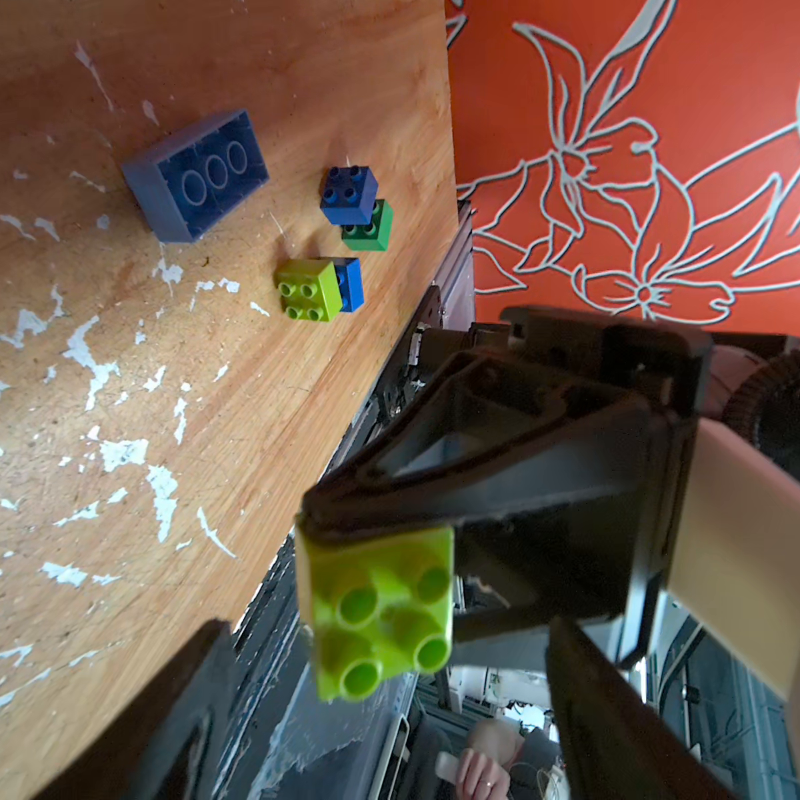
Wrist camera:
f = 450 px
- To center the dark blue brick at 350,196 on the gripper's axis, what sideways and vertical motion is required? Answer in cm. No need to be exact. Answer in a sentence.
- The offset is 3 centimeters to the left and 6 centimeters up.
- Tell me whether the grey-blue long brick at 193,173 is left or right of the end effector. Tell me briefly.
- left
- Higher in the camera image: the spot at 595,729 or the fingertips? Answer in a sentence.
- In the camera image, the fingertips appear higher than the spot at 595,729.
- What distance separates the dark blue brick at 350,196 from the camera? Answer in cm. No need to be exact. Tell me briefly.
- About 31 centimeters.
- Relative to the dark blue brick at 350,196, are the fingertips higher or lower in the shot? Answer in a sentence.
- In the shot, the fingertips appear lower than the dark blue brick at 350,196.
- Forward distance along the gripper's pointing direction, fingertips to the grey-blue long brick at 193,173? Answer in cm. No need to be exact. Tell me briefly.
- Approximately 14 centimeters.
